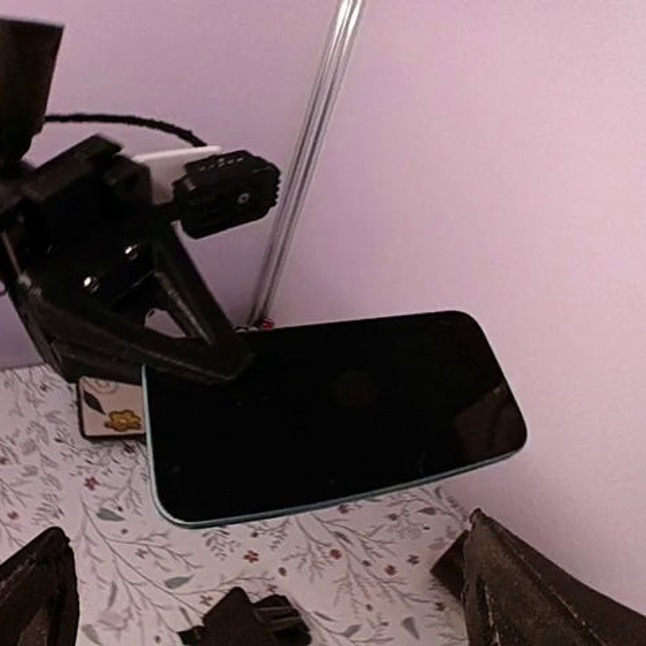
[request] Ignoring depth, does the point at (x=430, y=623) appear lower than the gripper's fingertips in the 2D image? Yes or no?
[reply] yes
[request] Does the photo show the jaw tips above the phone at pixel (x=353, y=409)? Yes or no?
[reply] no
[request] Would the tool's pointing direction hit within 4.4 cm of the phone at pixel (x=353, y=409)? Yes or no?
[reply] yes
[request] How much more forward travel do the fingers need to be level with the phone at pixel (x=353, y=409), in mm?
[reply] 63
